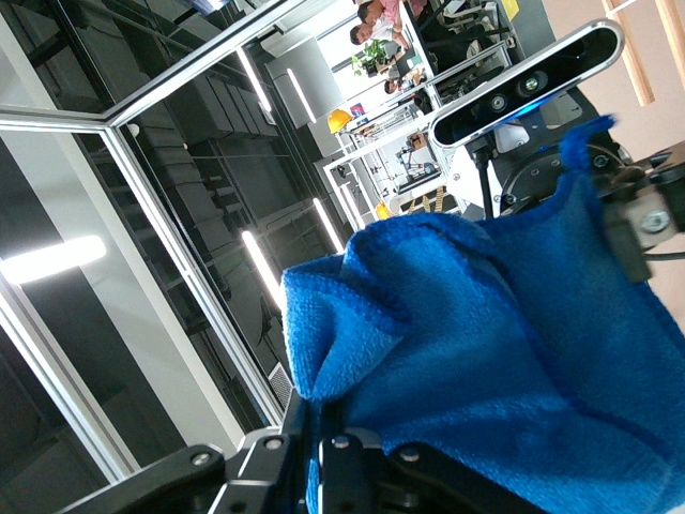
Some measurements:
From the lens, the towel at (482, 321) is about 14.5 centimeters away.
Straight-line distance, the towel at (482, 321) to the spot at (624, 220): 7.4 centimeters.
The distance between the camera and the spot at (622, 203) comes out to 16.4 centimeters.
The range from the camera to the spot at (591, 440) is 13.4 centimeters.
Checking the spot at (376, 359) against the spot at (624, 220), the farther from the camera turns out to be the spot at (624, 220).
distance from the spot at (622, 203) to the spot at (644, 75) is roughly 48.5 centimeters
